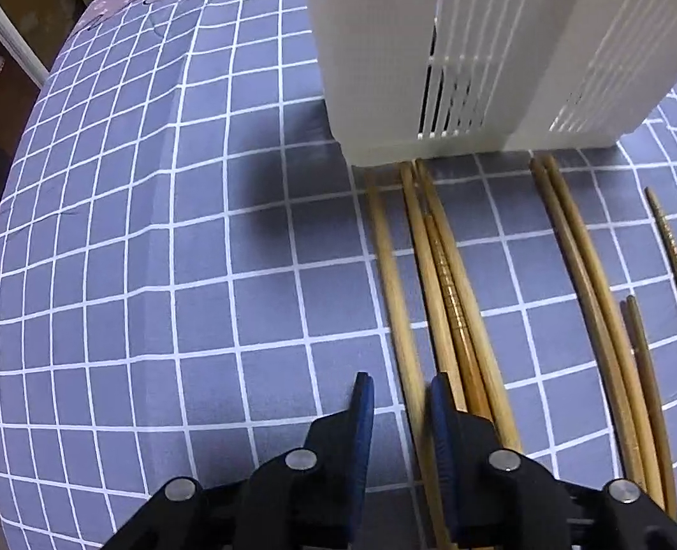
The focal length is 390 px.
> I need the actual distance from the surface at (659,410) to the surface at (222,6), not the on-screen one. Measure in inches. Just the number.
12.9
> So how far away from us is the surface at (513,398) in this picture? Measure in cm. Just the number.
12.4
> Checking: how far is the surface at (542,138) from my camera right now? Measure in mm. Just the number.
140
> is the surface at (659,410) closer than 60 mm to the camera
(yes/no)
no
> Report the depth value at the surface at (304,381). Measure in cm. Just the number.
13.5
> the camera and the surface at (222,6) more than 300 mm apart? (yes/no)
no
